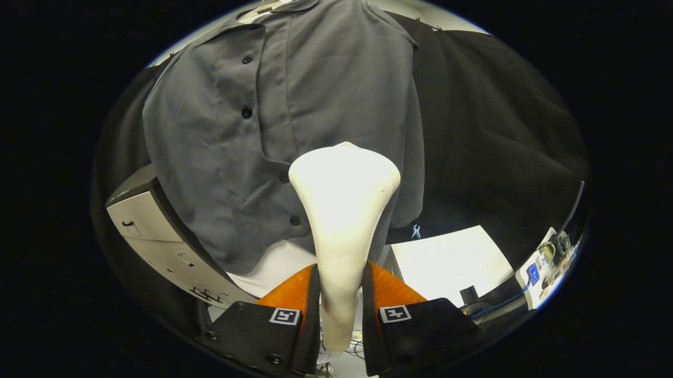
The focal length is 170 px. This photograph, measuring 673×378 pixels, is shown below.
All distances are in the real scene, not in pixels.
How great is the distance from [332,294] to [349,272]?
26 mm

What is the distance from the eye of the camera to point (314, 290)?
94 mm

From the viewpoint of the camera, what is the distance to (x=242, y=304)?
0.200 feet

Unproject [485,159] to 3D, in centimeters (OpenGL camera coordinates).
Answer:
(77.3, 22.5, -65.8)

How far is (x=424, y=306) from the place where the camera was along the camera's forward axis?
0.200 feet

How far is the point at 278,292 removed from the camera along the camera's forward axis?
0.087m

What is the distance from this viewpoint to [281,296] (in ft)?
0.270

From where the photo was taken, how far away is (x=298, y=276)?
0.367 ft

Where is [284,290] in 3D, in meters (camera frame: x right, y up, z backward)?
(-0.037, -0.070, -0.091)

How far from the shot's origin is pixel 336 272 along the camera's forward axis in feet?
0.389

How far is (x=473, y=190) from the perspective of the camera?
74.0 centimetres

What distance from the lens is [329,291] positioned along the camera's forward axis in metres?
0.115

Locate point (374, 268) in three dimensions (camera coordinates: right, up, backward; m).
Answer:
(0.026, -0.066, -0.124)
